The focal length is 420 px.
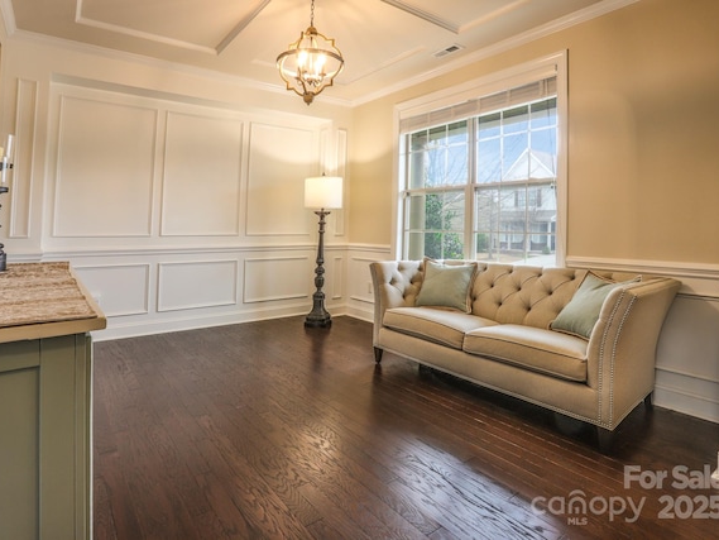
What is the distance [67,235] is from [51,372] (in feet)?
11.2

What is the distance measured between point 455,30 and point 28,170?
364 cm

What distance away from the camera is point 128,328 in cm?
390

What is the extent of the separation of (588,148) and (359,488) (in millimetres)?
2686

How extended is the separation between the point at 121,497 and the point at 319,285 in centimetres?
313

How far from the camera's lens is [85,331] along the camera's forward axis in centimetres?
90

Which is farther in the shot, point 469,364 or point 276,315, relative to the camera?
point 276,315

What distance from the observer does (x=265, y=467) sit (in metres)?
1.85

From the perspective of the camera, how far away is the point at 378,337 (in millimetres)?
3295

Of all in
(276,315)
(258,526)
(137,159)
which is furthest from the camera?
(276,315)

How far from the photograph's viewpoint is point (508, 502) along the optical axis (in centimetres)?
165

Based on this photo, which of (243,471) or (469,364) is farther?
(469,364)

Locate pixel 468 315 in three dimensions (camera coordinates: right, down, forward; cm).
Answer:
(78, 33, 304)

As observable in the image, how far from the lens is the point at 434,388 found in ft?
9.28

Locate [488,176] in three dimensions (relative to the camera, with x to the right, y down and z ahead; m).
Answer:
(1.13, -0.82, 3.70)

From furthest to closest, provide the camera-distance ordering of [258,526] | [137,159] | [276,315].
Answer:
[276,315] > [137,159] > [258,526]

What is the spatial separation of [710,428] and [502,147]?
7.85 feet

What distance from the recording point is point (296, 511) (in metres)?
1.56

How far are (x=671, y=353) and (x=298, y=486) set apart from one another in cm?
236

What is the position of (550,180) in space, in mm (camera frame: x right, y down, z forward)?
(1459, -688, 3242)

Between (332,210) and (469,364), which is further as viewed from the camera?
(332,210)

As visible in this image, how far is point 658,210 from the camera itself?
8.66 feet

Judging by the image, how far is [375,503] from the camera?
5.33ft
